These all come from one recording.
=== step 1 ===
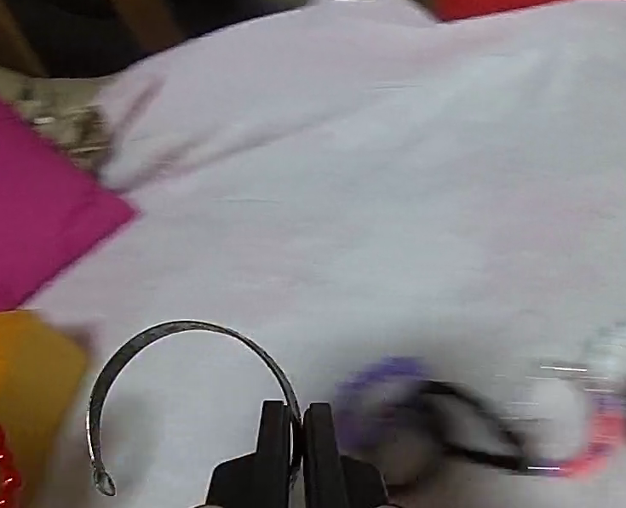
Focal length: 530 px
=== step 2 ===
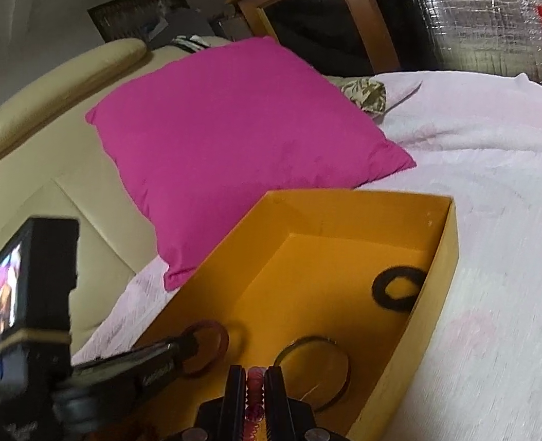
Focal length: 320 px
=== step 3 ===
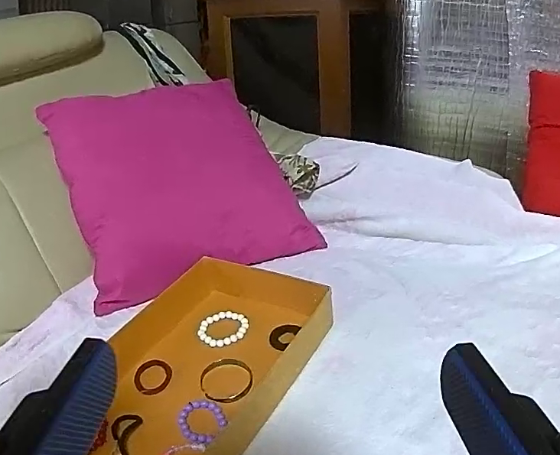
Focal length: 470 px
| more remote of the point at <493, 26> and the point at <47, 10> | The point at <47, 10> |
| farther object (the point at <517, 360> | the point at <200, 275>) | The point at <200, 275> |
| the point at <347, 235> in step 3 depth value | 85.1 centimeters |
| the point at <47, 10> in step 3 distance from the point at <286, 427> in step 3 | 463.0 centimeters |
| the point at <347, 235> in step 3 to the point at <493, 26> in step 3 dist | 70.0 centimeters |
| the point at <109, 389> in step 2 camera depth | 9.8 centimeters |
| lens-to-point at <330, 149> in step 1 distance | 45.9 centimeters |
